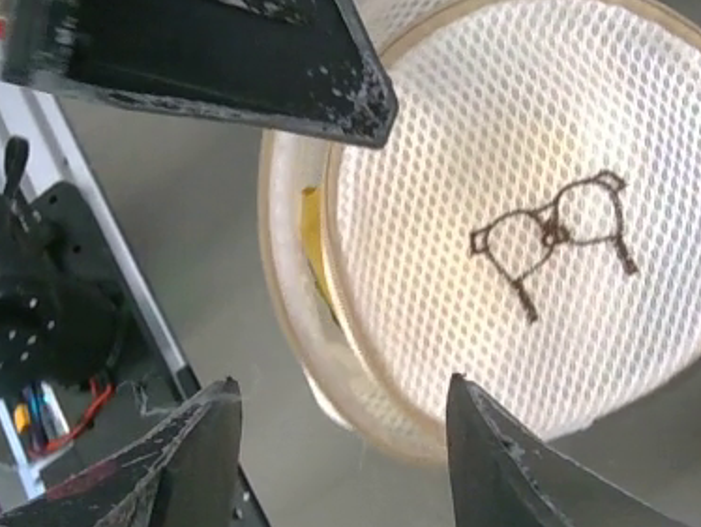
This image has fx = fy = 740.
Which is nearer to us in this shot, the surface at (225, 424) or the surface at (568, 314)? surface at (225, 424)
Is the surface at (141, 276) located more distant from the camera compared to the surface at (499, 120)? yes
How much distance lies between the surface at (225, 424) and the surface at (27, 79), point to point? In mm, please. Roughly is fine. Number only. 68
